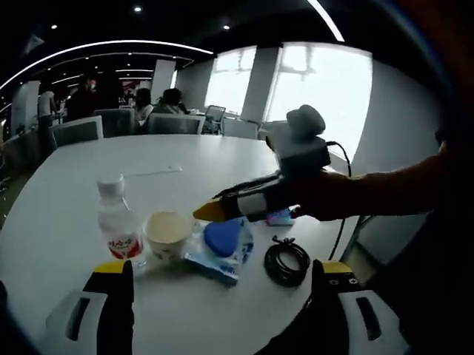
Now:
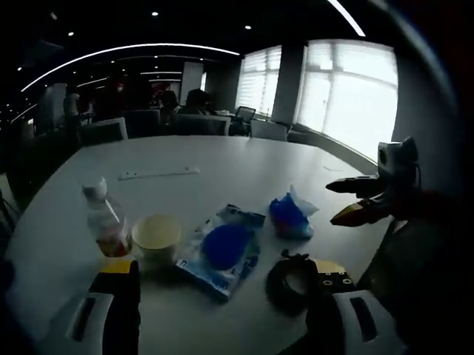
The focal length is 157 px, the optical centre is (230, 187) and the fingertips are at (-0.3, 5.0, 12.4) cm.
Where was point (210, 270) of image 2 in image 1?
[215, 258]
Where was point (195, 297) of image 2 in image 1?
[204, 284]
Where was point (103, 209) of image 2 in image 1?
[119, 207]
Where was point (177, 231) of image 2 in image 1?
[187, 225]
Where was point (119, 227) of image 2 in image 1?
[134, 224]
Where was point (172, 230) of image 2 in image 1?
[181, 223]
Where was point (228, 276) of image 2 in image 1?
[232, 262]
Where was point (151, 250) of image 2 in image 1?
[165, 244]
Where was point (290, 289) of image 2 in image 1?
[286, 268]
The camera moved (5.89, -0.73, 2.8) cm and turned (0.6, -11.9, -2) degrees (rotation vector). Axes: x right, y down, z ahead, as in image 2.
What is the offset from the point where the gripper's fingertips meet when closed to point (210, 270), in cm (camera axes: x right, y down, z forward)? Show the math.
In image 1: (215, 258)
Lens distortion: significant, but it mostly cancels in the depth
With the camera's turn undone = (215, 258) rotated by (-0.6, 11.9, 2) degrees = (245, 260)
Shift in x = 245 - 210 = 35 px
Pixels from centre = 245 - 230 = 15 px
Depth = (focal length × move right - pixels from centre × move ahead) / shift = (157 × 5.89 - 15 × 2.8) / 35 = (924.73 - 42) / 35 = 882.73 / 35 = 25.2 cm
Right of the camera ≈ -3.4 cm
Down from the camera ≈ 14.7 cm
From the fingertips = (right, down, depth) - fingertips = (-3.4, 14.7, 25.2) - (-0.3, 5.0, 12.4) = (-3.1, 9.7, 12.8) cm
Between the fingers? no
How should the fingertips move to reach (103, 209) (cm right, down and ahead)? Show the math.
In image 1: (119, 207)
Lens distortion: too large to triangulate
Depth ≈ 14.3 cm
Right of the camera ≈ -15.4 cm
Down from the camera ≈ 2.6 cm
From the fingertips = (right, down, depth) - fingertips = (-15.4, 2.6, 14.3) - (-0.3, 5.0, 12.4) = (-15.1, -2.4, 1.9) cm
Between the fingers? no
